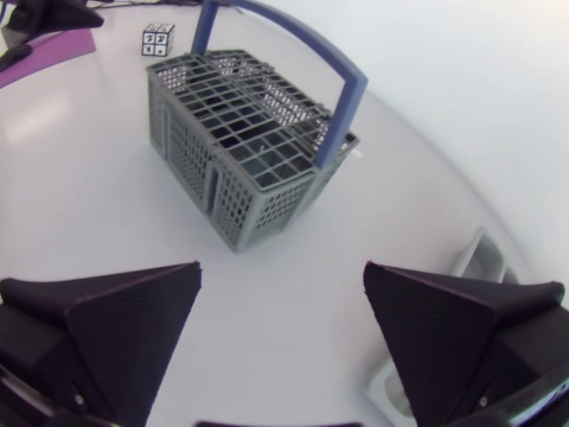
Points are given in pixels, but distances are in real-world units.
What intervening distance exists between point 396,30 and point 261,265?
0.63m

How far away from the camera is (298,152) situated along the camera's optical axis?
23.4 centimetres

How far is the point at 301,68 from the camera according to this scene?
60.9 centimetres

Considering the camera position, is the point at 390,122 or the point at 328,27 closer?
the point at 390,122

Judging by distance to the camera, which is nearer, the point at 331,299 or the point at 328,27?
the point at 331,299

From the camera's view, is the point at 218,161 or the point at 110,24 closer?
the point at 218,161

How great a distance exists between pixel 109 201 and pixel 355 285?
1.036ft

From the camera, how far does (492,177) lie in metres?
0.53

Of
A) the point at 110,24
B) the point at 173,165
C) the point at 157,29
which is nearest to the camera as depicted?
the point at 173,165

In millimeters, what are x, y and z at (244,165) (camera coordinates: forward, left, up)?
(220, 33, 40)

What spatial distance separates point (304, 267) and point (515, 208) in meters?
0.61

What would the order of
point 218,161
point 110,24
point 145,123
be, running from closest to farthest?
point 218,161, point 145,123, point 110,24

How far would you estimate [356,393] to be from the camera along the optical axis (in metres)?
0.24

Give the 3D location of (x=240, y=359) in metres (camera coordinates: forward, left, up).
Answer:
(0.233, 0.043, -0.143)

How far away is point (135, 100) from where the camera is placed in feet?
1.24

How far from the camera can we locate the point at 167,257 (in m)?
0.27

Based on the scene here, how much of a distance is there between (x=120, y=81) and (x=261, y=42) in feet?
1.38

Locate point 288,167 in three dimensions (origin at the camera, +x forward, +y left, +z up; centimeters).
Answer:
(22.3, -0.3, 3.8)

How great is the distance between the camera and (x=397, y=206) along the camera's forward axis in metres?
0.42

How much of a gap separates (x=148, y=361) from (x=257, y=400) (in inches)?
8.08

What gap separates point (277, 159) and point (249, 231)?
0.07 metres

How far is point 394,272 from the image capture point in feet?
0.27

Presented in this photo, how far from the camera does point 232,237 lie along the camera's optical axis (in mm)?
276
